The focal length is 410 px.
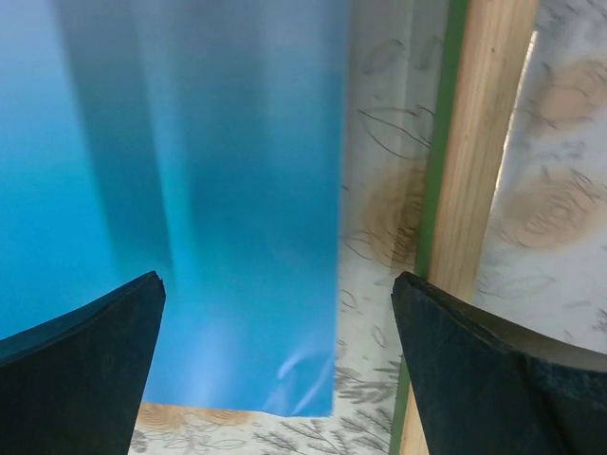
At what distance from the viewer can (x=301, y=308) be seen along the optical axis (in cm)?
16.9

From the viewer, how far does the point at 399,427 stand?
0.619ft

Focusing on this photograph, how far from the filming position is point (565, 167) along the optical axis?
5.27 inches

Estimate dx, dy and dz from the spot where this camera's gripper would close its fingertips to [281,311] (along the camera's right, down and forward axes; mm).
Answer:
(0, 15, 21)

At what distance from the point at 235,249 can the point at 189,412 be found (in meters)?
0.11

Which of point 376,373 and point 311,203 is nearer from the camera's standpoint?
point 311,203

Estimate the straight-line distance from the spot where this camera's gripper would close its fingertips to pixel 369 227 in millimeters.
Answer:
39

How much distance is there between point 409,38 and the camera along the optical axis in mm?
118

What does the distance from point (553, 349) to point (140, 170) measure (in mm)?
129

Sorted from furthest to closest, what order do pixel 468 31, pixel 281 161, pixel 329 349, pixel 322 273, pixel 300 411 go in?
pixel 300 411 > pixel 329 349 > pixel 322 273 > pixel 281 161 > pixel 468 31

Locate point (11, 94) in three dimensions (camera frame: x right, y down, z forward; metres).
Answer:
(-0.098, -0.045, 0.131)

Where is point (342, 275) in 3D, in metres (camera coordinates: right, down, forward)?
(0.015, 0.019, 0.160)

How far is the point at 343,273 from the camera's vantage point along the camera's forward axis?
0.525ft

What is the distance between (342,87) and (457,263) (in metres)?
0.07

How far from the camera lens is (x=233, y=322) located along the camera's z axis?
17.5 centimetres

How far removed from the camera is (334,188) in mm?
142

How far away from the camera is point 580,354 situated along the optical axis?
78 millimetres

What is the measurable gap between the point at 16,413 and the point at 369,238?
0.380 ft

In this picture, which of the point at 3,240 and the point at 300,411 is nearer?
the point at 3,240

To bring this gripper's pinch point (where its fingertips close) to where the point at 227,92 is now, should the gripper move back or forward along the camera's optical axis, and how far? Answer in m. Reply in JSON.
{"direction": "back", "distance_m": 0.022}

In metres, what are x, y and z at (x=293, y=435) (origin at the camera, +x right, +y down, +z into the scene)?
(-0.006, 0.111, 0.216)

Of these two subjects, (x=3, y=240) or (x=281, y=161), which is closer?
(x=281, y=161)

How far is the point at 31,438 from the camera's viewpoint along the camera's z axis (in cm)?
6.9

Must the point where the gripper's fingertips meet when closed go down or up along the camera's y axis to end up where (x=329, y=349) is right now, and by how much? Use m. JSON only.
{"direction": "down", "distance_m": 0.033}

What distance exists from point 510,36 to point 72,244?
0.17 m

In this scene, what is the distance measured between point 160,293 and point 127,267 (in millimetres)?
28

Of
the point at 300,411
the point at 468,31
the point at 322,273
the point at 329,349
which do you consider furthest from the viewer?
the point at 300,411
